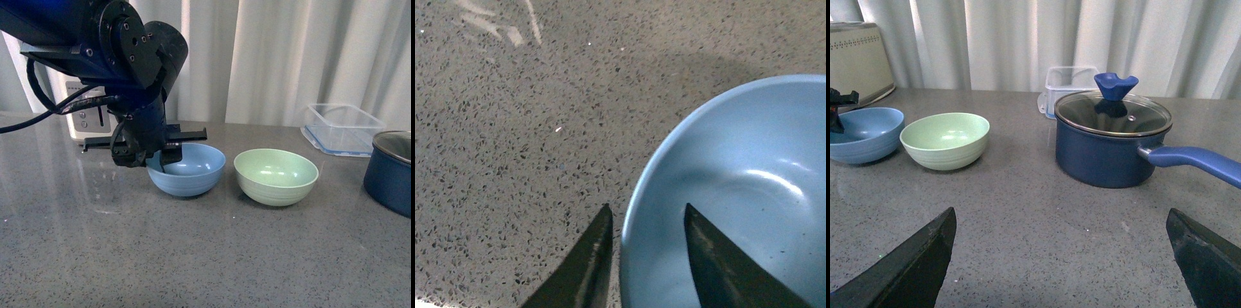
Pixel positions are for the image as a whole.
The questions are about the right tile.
<question>i wonder if the green bowl located at (945, 137) is wider than 16 centimetres
Yes or no?</question>
<answer>No.</answer>
<question>Now find how far the dark navy pot located at (1112, 148) is from the green bowl located at (945, 137). Report lengths in cm.</question>
<answer>~29.2 centimetres</answer>
